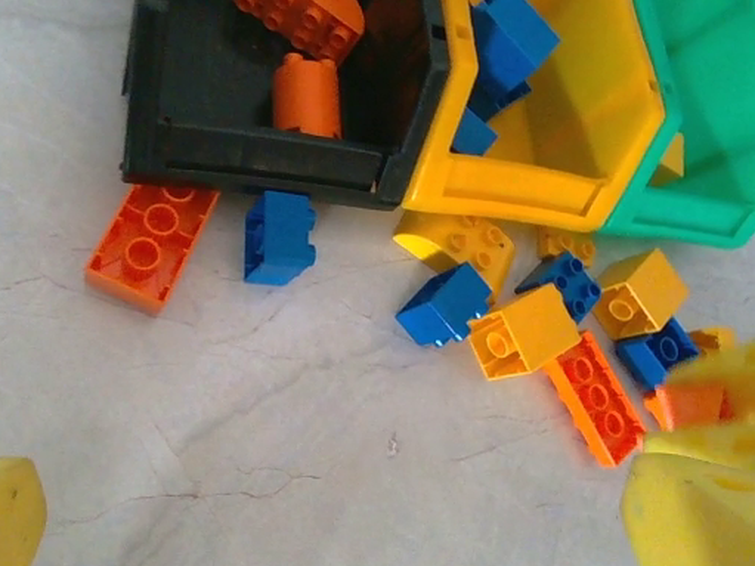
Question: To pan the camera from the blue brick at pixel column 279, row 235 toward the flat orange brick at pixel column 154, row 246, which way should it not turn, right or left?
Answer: Right.

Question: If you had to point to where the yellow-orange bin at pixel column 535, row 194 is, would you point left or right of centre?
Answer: Right.

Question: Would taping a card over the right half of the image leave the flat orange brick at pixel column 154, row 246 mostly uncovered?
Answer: Yes.

